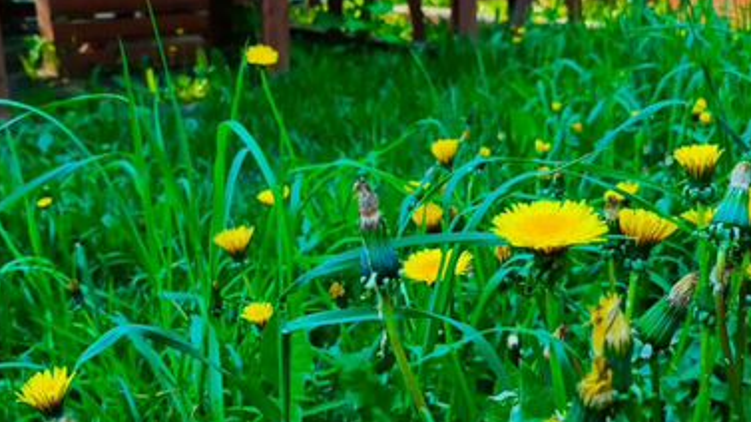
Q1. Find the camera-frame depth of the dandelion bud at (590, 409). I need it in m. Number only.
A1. 0.350

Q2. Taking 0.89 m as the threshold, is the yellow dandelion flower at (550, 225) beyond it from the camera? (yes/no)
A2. no

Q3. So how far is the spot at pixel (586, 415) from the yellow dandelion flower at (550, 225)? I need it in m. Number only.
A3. 0.107

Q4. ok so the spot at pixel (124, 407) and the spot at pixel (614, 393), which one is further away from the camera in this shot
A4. spot at pixel (124, 407)

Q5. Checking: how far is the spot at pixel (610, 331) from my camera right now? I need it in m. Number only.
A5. 0.351

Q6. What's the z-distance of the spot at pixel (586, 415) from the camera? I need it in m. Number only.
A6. 0.352

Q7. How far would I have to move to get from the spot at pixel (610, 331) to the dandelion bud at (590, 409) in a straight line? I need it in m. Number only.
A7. 0.023

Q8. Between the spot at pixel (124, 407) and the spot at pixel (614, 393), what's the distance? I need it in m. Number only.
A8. 0.350

